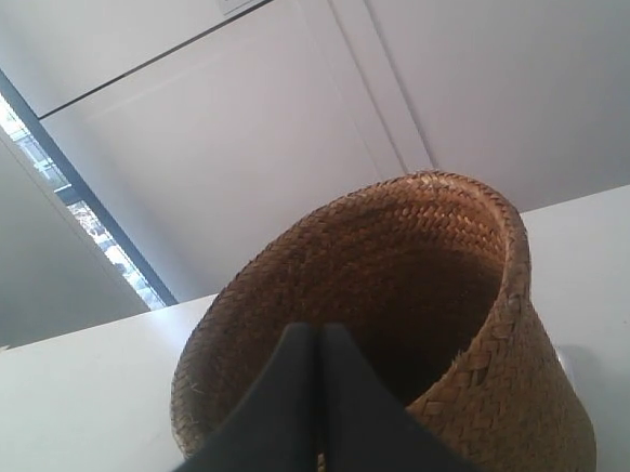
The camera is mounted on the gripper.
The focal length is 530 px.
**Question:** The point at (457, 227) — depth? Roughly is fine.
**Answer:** 42 centimeters

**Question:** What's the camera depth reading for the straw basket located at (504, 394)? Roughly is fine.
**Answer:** 28 centimeters

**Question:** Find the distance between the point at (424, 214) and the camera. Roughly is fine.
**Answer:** 44 centimeters

